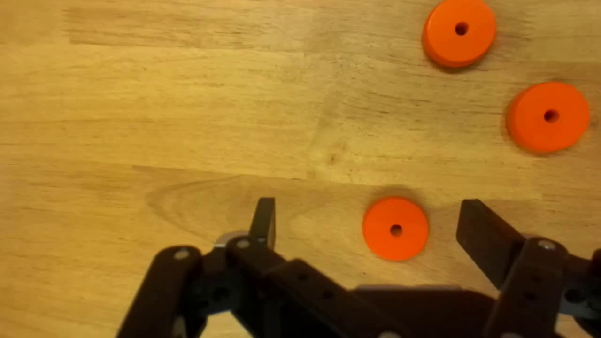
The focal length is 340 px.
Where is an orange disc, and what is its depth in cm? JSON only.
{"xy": [396, 246], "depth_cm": 19.5}
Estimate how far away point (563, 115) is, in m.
0.179
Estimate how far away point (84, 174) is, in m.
0.232
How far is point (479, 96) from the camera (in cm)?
19.3
